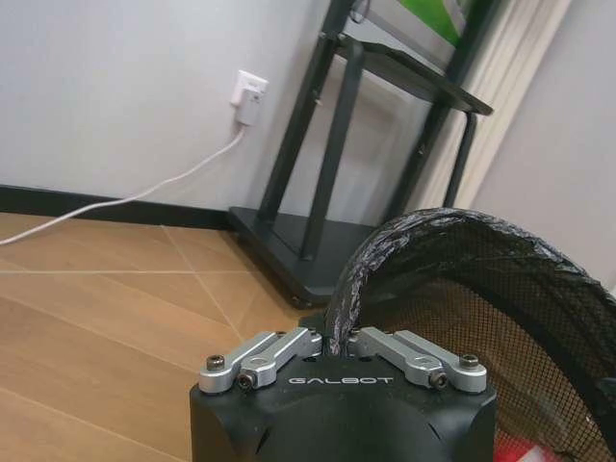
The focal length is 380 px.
Which would the camera see as farther away: pixel <442, 220> or pixel <498, 315>?
A. pixel <442, 220> B. pixel <498, 315>

B

the camera and pixel <587, 85> more than 70 inches apart?
A. Yes B. No

B

Find the distance between pixel <523, 72> and the camera.
A. 54.5 inches B. 169.7 inches C. 96.2 inches

A

How far does the camera sit from pixel <81, 40>?
A. 61.9 inches B. 41.9 inches C. 91.4 inches D. 28.4 inches

D

Can you tell how far pixel <305, 53> is from the camera?
A. 5.2 inches B. 39.7 inches C. 20.1 inches D. 10.2 inches

B

Is distance camera to pixel <578, 426> smaller than 4 inches?
A. No B. Yes

A

how far between pixel <578, 426> and pixel <498, 315>
A. 13.5 inches B. 8.4 inches C. 3.3 inches D. 5.3 inches

C

